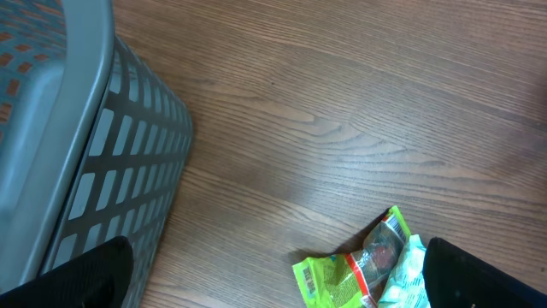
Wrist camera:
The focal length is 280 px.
* **the packet @ (340, 279) depth from viewpoint (centimeters):** 33.3
* **hand lateral shift for the packet @ (340, 279) (centimeters):** right 7.9
* **fingertip advance needed to reach the grey slatted basket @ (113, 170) (centimeters):** 8.2
* **the grey slatted basket L/R of the jaws:** left
